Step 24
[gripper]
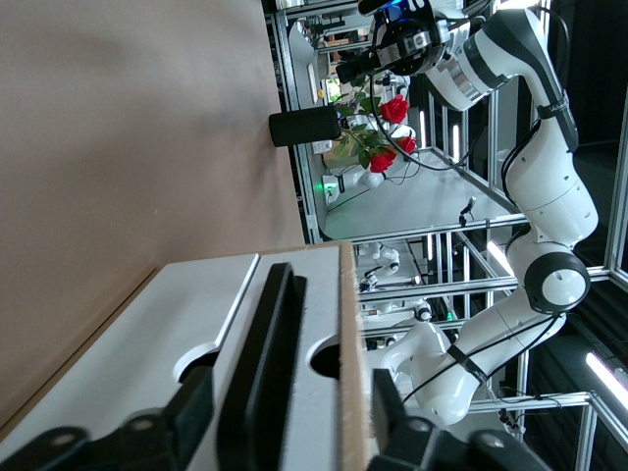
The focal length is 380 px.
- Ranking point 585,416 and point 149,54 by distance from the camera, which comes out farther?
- Point 585,416 is more distant.
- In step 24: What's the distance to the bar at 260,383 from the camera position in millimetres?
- It's roughly 186 mm from the lens.
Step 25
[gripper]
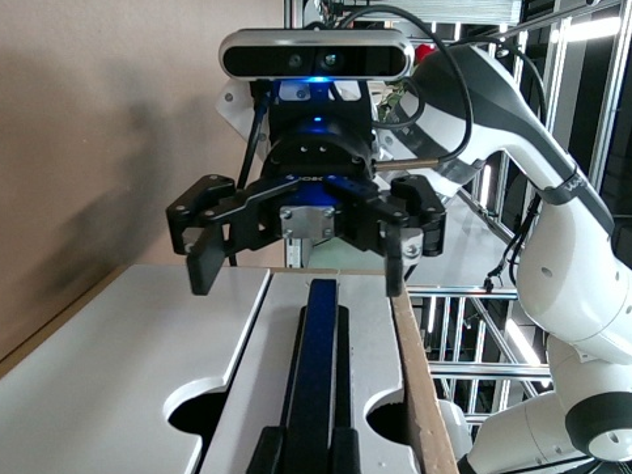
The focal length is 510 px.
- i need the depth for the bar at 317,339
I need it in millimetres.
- It's 207 mm away.
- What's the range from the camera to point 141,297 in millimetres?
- The depth is 317 mm.
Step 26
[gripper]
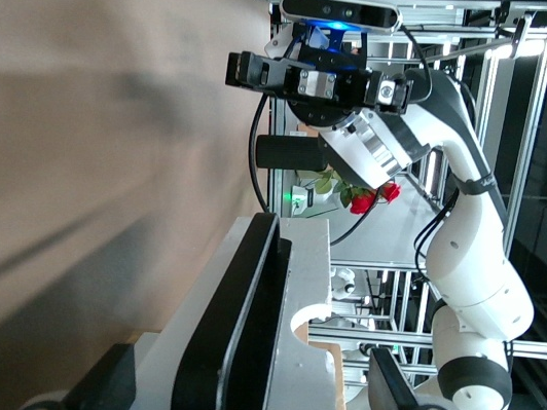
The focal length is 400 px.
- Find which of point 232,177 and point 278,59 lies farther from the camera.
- Farther: point 232,177
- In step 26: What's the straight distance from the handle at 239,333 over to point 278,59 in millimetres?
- approx 298 mm
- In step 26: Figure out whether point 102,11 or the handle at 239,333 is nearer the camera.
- It looks like the handle at 239,333 is nearer.
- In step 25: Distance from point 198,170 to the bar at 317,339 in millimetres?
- Estimated: 426 mm.
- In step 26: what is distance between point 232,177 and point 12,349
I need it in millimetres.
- My estimate is 634 mm.
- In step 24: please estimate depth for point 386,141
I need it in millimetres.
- I'd say 1094 mm.
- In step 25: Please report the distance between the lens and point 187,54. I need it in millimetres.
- The camera is 550 mm from point 187,54.
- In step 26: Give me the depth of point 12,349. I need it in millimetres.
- Depth: 244 mm.
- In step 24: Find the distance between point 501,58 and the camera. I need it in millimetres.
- 545 mm from the camera.
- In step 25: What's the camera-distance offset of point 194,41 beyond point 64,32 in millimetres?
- Roughly 258 mm farther from the camera.
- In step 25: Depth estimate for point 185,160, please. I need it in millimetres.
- The depth is 544 mm.
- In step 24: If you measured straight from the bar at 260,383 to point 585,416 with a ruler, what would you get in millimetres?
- I'd say 2110 mm.
